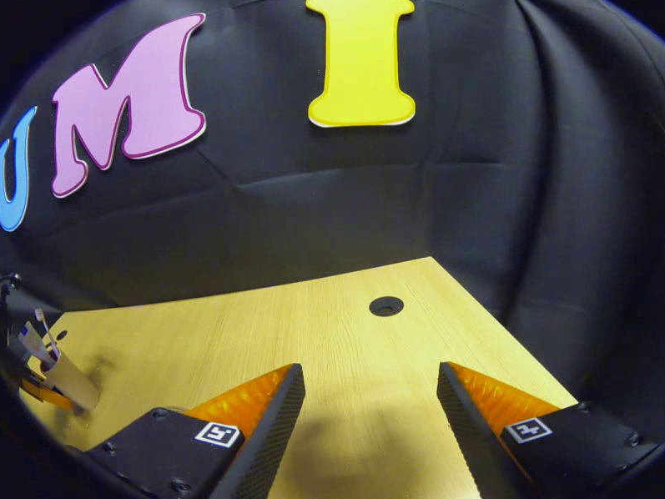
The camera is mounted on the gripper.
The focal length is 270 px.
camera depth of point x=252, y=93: 32 centimeters
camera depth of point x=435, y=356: 27 centimeters
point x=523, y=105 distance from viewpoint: 34 centimeters
